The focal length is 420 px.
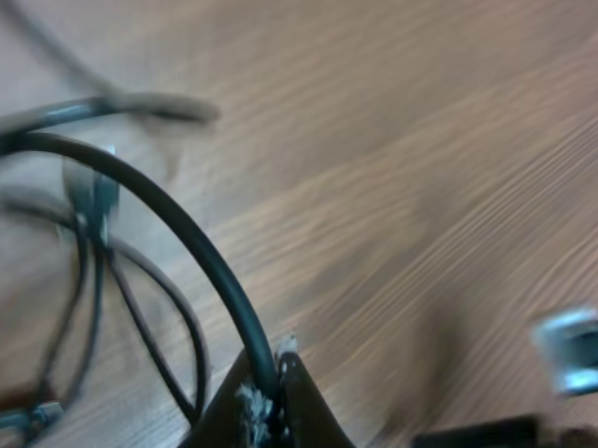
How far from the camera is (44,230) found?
0.19m

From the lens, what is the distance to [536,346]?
0.36 metres

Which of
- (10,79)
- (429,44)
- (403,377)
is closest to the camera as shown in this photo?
(10,79)

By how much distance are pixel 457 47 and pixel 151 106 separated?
248 millimetres

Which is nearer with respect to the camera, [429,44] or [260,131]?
[260,131]

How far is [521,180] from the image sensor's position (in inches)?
14.26

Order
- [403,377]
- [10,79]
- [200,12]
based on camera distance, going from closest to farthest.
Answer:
[10,79], [200,12], [403,377]

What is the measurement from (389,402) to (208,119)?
0.21 meters

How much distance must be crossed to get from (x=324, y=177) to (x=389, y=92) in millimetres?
85

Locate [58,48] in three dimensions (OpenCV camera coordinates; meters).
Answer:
(-0.119, -0.087, 0.200)

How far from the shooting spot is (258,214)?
24.5 cm

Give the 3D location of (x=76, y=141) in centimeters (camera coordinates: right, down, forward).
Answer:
(-11.0, -4.1, 20.2)

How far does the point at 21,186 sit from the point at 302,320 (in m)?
0.17

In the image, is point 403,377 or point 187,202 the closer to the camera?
point 187,202

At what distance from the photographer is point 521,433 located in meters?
0.24

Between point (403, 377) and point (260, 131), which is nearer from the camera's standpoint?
point (260, 131)

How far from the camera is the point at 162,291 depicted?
216mm

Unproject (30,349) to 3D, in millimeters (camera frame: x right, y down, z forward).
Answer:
(-124, 58, 186)

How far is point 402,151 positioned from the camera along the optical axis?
0.30 meters

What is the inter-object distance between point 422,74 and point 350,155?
0.316ft

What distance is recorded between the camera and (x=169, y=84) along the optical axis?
0.23 m

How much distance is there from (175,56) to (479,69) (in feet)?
0.82

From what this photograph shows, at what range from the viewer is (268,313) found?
0.24 meters
